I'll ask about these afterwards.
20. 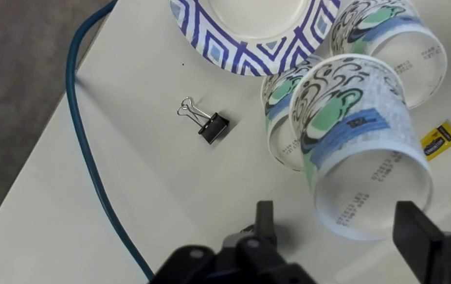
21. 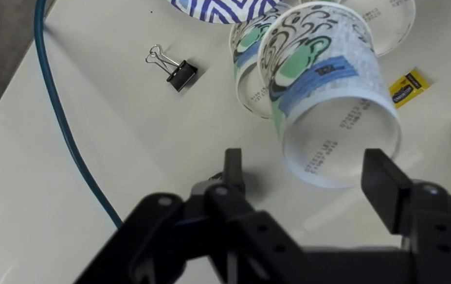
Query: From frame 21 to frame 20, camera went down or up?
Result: up
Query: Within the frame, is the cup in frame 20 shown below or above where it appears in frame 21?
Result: below
